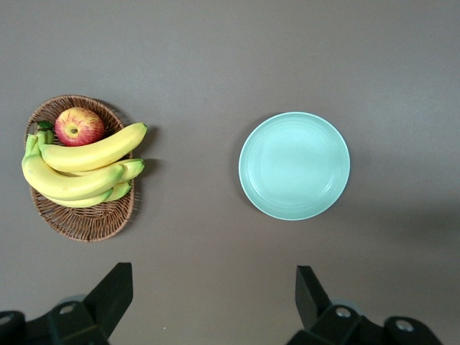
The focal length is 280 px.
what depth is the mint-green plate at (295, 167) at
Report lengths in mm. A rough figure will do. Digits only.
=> 521
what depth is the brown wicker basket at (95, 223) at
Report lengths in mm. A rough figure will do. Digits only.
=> 558
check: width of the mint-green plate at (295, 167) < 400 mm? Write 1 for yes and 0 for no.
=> 1
